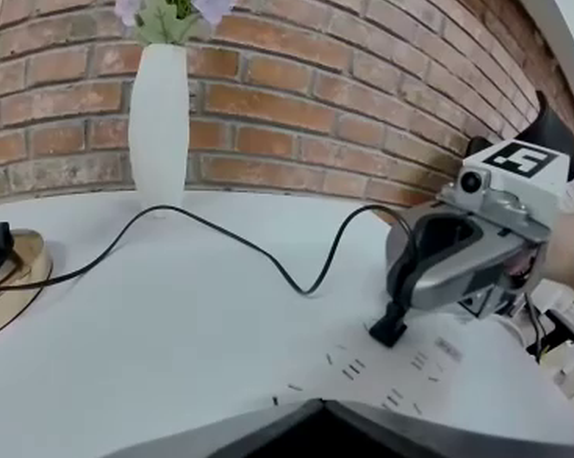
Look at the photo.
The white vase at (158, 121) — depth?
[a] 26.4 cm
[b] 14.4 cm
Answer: [a] 26.4 cm
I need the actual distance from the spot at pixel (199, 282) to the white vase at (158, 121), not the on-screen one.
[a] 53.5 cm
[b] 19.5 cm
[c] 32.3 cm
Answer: [b] 19.5 cm
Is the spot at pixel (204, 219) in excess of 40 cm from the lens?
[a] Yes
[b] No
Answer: [b] No
